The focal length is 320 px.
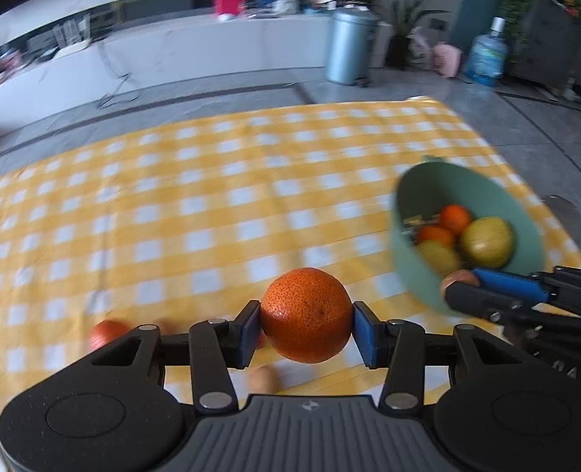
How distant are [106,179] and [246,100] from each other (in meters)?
1.099

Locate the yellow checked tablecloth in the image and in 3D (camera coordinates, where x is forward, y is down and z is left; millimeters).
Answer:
[223,205], at (393, -39, 85)

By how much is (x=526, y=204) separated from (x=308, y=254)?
16.17 inches

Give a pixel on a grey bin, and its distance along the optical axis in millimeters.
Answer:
[348,46], 1371 millimeters

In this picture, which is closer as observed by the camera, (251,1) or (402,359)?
(402,359)

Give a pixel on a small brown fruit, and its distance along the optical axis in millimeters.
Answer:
(263, 378), 247 millimeters

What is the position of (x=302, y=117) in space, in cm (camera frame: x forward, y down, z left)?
(53.5, -21.1, -2.0)

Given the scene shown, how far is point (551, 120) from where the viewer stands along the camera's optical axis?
70.48 inches

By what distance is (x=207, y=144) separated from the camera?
0.471 metres

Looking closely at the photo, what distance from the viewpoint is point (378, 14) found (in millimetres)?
1675

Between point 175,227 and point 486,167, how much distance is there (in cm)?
53.1

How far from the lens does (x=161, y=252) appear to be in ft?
1.124

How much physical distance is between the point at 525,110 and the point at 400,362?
8.635ft

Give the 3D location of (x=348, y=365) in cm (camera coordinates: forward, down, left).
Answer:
(27.7, 12.2, -5.3)

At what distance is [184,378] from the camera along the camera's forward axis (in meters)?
0.259

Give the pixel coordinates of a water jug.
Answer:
[486,54]

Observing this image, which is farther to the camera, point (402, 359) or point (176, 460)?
point (402, 359)

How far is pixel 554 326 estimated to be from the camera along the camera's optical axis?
0.341 ft

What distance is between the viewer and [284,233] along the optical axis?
14.58 inches

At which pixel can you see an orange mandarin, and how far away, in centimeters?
(306,315), 13.1 centimeters

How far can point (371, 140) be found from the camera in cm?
50.7

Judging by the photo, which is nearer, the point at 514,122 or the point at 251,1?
the point at 251,1
